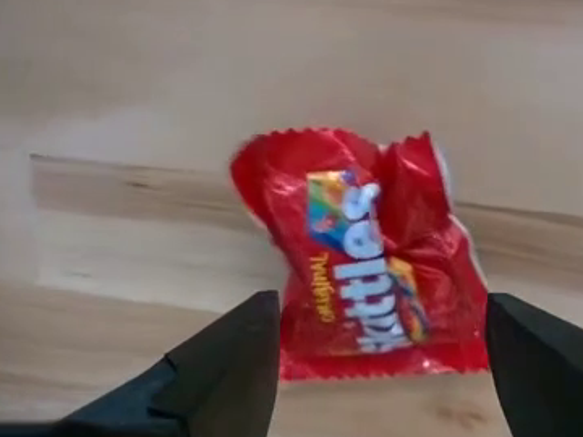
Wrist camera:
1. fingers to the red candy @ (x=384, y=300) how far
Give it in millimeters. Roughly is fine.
22
